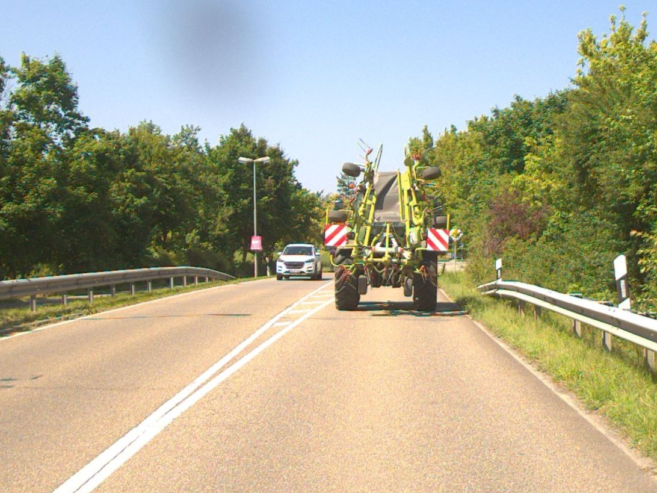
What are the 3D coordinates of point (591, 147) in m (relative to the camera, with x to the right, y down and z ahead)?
(4.78, -1.72, 17.37)

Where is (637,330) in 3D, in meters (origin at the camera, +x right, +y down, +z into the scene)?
(3.16, 0.82, 9.78)

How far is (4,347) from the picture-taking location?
1358cm

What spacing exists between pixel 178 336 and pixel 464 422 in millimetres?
8251

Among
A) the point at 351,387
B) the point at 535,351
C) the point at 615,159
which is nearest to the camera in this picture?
the point at 351,387

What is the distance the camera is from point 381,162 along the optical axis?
21.1 m

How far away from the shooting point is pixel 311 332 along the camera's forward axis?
16.1m

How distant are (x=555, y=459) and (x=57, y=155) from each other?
1464 inches

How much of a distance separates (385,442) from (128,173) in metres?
42.8

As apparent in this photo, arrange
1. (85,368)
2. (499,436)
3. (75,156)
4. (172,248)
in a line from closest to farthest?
(499,436) → (85,368) → (75,156) → (172,248)

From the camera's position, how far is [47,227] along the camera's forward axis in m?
37.7

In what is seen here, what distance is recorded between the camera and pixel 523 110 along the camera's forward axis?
48703 mm

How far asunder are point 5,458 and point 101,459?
62 centimetres

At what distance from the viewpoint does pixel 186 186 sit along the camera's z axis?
6062cm

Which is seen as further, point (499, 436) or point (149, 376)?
point (149, 376)

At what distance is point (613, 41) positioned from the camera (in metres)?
22.5

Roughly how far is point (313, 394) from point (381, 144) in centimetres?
1132

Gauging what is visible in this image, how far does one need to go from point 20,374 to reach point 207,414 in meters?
3.37

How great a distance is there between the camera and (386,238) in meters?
20.5

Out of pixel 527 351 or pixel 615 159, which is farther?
pixel 615 159

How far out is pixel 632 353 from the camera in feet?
36.5

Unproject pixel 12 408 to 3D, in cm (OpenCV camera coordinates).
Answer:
(-271, 133, 858)

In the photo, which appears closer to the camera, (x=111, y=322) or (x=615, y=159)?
(x=615, y=159)
